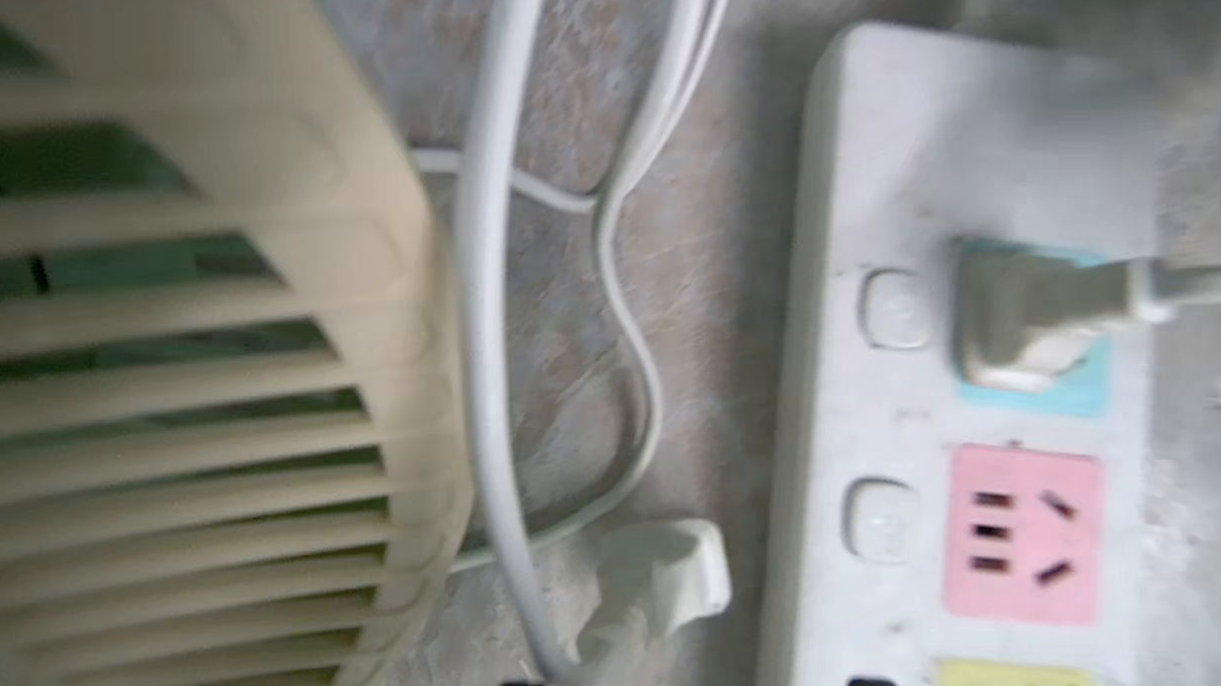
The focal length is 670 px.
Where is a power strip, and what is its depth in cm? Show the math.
Location: (957, 501)
Opposite edges: (776, 470), (1141, 497)
Span in the image = sqrt((1141 - 776)**2 + (497 - 470)**2) = 366 px
Actual span ~ 7.9 cm
Depth = focal length * actual span / span in the image = 670 * 7.9 / 366 = 14.5 cm
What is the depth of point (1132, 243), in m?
0.149
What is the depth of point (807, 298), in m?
0.146
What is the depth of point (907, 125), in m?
0.147
